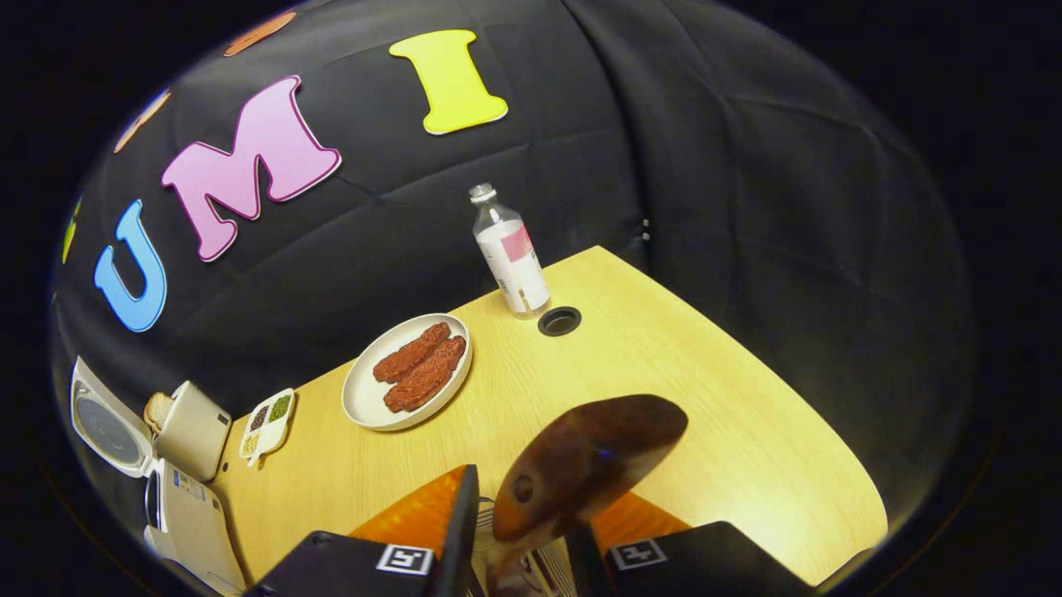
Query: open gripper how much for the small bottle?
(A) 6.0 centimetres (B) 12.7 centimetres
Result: A
